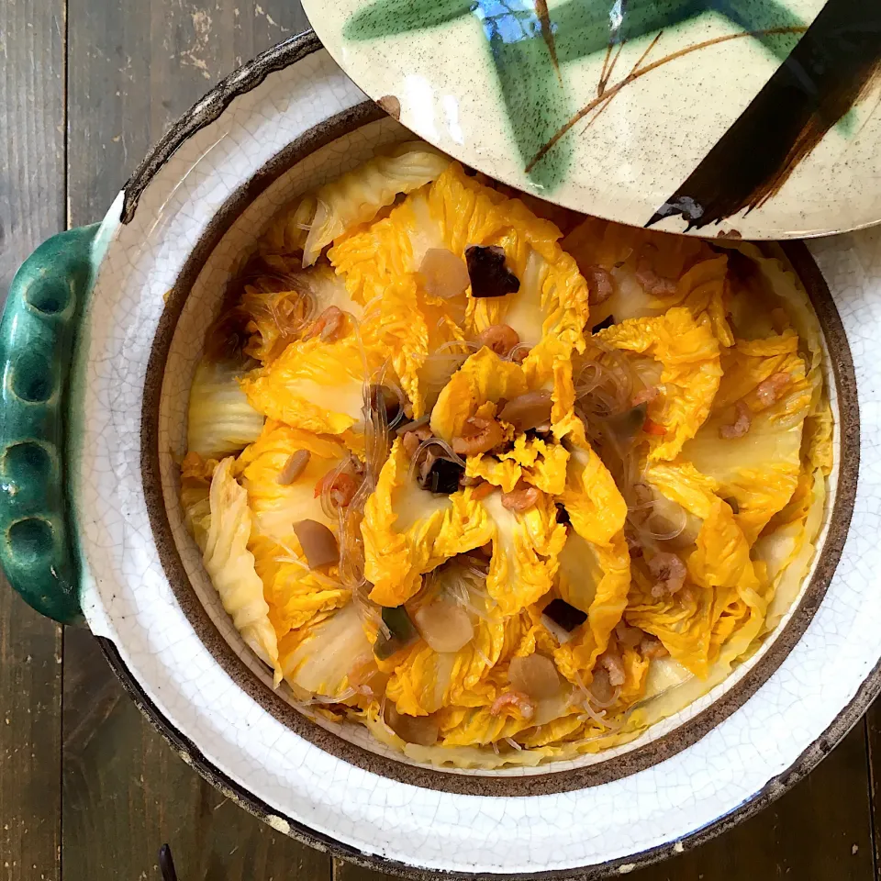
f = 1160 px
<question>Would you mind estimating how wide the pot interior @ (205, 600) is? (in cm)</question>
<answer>Looks like 22.6 cm.</answer>
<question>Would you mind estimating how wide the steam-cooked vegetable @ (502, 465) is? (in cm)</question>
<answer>Looks like 21.4 cm.</answer>
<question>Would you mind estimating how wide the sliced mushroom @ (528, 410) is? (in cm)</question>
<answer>Looks like 1.1 cm.</answer>
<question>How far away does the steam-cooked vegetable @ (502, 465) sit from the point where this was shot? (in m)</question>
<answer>Approximately 0.374 m.</answer>
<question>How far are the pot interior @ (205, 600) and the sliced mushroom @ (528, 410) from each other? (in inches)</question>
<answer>Best guess: 4.8 in.</answer>
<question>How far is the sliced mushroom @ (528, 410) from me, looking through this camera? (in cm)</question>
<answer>The camera is 37.9 cm from the sliced mushroom @ (528, 410).</answer>
